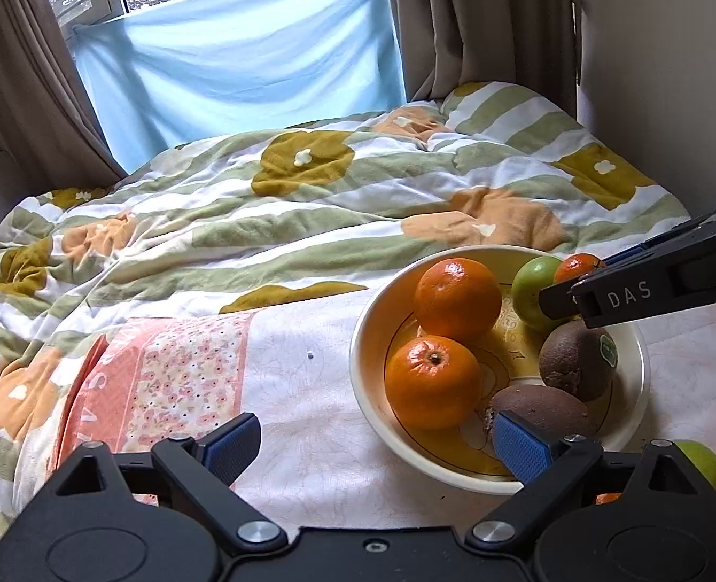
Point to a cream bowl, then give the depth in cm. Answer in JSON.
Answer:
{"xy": [366, 341], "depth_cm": 26.5}

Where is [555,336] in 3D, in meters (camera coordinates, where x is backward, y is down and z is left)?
(-0.223, 0.027, -0.122)

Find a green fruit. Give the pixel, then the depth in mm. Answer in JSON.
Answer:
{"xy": [703, 461], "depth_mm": 137}

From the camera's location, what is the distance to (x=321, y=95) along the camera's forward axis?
132.8 centimetres

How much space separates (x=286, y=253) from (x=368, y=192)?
0.684 feet

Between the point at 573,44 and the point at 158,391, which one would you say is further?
the point at 573,44

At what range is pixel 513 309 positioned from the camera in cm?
26.9

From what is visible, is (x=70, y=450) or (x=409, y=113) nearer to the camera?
(x=70, y=450)

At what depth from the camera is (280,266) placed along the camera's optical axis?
0.687 meters

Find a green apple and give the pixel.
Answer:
(534, 289)

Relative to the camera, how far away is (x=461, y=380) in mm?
212

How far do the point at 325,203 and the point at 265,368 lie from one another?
0.558 meters

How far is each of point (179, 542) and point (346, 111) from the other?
1.492 metres

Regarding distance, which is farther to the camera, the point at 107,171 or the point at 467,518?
the point at 107,171

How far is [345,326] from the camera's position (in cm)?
31.7

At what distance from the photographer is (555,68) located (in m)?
1.089

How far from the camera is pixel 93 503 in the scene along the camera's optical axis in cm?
5.7

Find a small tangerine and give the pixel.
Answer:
(575,267)

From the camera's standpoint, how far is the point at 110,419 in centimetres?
28.5

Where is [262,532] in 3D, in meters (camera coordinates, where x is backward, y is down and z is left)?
(-0.058, 0.040, 0.017)

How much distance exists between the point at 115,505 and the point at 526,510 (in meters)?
0.079
